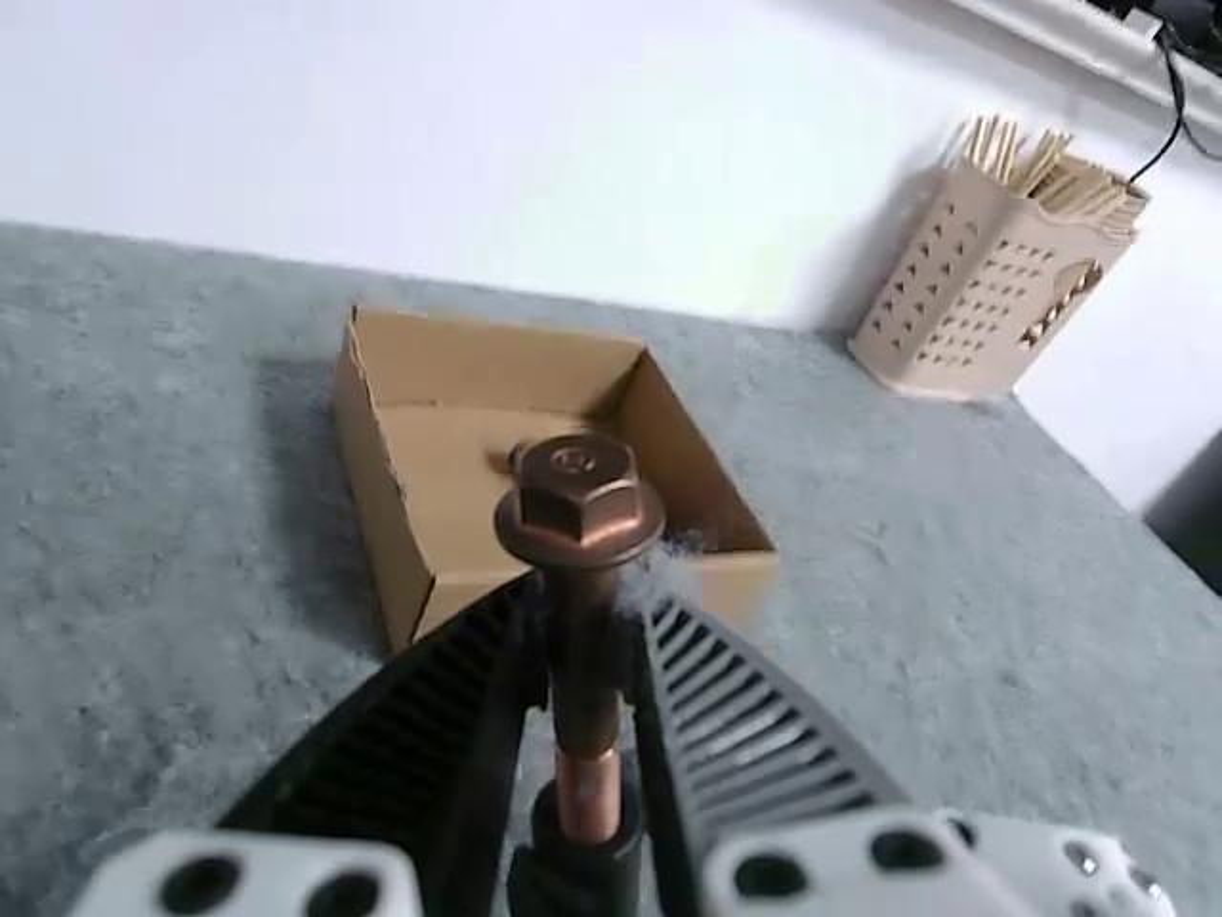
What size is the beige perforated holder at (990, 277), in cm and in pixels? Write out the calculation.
True size: about 15.6 cm
Edge pixels: (928, 397), (1039, 207)
Size in the image = sqrt((1039 - 928)^2 + (397 - 207)^2) = 220 px
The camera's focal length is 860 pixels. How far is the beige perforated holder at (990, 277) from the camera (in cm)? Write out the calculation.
Depth = focal length * true size / size in the image = 860 * 15.6 / 220 = 61.0 cm
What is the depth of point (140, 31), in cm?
37.7
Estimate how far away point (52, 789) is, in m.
0.234
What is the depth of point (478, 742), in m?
0.098
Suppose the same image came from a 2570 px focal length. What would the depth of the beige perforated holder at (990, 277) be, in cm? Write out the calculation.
Depth = focal length * true size / size in the image = 2570 * 15.6 / 220 = 182.2 cm
